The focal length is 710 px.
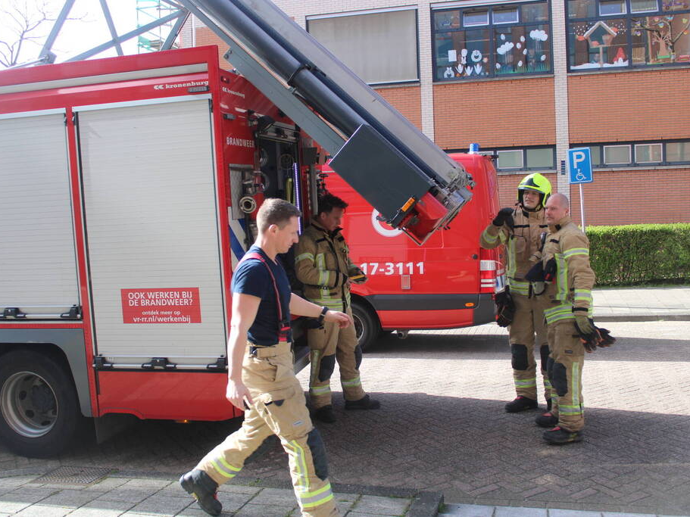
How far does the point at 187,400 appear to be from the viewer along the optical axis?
5.04 m

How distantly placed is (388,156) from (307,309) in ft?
3.81

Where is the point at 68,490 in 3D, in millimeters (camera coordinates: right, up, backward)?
(-1750, -1473, -4498)

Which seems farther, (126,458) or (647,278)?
(647,278)

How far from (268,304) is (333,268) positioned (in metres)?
2.35

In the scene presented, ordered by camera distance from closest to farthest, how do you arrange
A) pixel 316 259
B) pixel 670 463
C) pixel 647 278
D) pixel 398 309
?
pixel 670 463, pixel 316 259, pixel 398 309, pixel 647 278

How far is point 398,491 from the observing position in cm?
428

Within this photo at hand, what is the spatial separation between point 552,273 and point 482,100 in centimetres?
1544

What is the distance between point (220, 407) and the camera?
4944mm

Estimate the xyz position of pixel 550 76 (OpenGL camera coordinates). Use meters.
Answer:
(5.76, 5.10, -19.78)

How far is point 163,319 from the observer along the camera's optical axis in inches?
197

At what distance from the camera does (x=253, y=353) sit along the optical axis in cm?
382

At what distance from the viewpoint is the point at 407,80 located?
2054 cm

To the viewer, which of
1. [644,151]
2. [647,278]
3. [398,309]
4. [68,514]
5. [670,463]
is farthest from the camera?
[644,151]

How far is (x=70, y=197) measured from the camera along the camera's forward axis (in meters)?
5.14

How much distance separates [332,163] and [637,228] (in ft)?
38.5

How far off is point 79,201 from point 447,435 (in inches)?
131

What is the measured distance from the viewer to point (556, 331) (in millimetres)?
5512

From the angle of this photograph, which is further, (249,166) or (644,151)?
(644,151)

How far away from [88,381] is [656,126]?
18.1m

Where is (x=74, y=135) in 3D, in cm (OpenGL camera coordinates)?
(-193, 88, -507)

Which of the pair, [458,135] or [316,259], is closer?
[316,259]

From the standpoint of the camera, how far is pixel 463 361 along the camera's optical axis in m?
8.69
